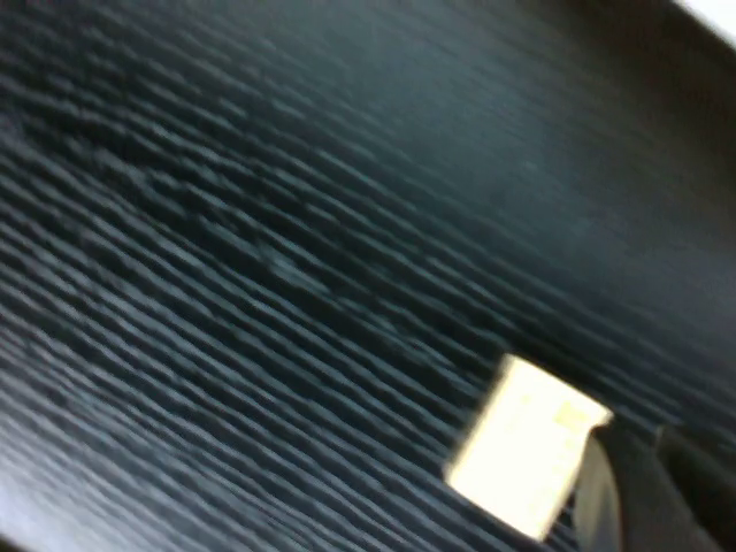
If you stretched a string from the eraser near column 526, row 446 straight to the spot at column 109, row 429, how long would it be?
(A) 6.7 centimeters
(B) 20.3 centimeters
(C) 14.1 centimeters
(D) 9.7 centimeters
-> (D)
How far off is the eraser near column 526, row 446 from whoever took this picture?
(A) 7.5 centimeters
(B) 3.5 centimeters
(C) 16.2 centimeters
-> (C)
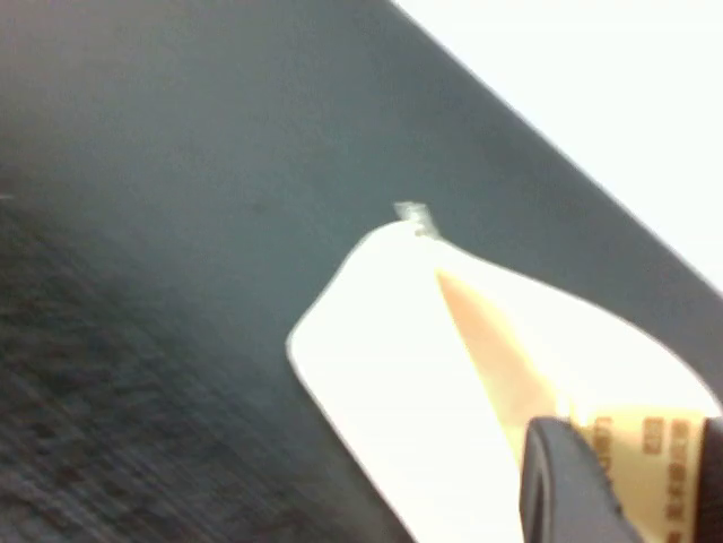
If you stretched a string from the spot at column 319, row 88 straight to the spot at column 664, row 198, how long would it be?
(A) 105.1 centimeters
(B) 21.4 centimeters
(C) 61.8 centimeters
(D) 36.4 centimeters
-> (B)
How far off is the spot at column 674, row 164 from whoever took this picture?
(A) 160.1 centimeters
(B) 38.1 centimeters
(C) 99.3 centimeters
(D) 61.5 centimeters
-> (B)
